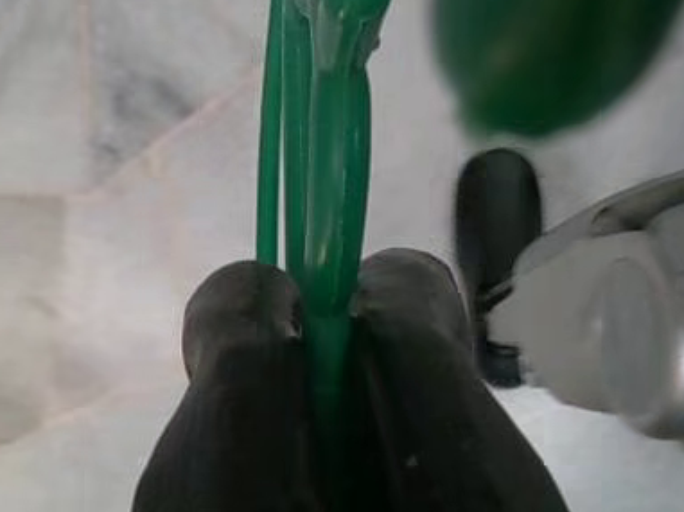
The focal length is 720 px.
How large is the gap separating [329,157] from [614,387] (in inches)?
9.76

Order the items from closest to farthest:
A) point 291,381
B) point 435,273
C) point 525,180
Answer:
point 291,381 < point 435,273 < point 525,180

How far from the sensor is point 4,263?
25.63 inches

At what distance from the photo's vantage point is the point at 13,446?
0.673m

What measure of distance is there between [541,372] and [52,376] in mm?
477

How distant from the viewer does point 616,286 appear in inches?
11.71

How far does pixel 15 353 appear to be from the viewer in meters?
0.662

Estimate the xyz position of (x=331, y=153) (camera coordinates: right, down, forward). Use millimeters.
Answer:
(-1, -11, 80)

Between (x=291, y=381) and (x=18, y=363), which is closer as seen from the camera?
(x=291, y=381)

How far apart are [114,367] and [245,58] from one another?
1.002 ft

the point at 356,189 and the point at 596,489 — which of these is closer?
the point at 356,189

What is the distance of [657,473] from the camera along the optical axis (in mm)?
637

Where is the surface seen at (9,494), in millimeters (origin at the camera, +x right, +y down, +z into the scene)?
(-329, 238, 680)

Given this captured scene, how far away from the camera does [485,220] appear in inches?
23.38

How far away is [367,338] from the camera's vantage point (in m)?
0.079

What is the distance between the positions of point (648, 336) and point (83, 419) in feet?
1.786

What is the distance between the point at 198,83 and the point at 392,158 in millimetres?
180

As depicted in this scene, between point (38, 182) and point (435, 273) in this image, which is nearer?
point (435, 273)

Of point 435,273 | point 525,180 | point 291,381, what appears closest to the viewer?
point 291,381

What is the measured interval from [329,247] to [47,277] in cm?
63.0

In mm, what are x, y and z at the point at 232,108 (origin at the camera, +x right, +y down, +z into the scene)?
(-95, -127, 622)

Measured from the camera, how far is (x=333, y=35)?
7.4 cm

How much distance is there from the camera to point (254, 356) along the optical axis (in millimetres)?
71
